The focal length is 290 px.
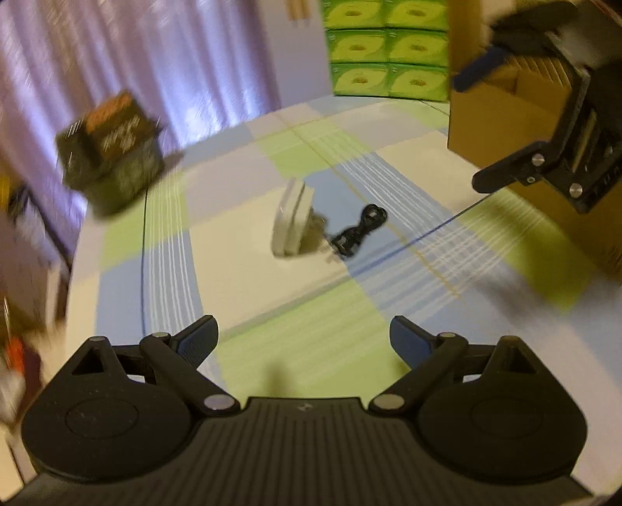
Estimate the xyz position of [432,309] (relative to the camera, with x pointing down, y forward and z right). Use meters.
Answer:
(0.053, 0.236, 0.112)

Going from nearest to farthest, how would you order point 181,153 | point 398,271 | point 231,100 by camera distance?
1. point 398,271
2. point 181,153
3. point 231,100

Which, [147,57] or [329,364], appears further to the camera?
[147,57]

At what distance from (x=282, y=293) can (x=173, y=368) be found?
0.203 m

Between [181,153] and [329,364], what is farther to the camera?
[181,153]

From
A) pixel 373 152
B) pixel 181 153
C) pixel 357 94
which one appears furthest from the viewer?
pixel 357 94

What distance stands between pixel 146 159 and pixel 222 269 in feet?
0.934

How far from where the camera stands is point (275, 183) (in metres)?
0.396

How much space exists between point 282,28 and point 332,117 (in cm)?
79.3

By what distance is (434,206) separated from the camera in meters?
0.322

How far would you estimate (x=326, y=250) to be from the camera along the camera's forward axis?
0.303 m

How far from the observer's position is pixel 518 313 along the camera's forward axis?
0.693 feet

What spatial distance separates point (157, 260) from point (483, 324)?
0.364 m

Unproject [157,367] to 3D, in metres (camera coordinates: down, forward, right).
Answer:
(0.035, 0.073, -0.044)

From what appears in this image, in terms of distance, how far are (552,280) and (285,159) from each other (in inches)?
15.86

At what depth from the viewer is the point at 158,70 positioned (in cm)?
102.1

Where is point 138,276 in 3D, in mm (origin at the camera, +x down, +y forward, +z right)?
(34, 318, -206)

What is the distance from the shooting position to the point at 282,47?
1.060m

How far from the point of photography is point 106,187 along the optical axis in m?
0.375

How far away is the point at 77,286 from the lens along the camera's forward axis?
12.62 inches

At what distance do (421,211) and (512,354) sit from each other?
266 mm

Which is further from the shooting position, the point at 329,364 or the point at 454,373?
the point at 329,364

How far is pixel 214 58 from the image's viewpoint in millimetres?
1103
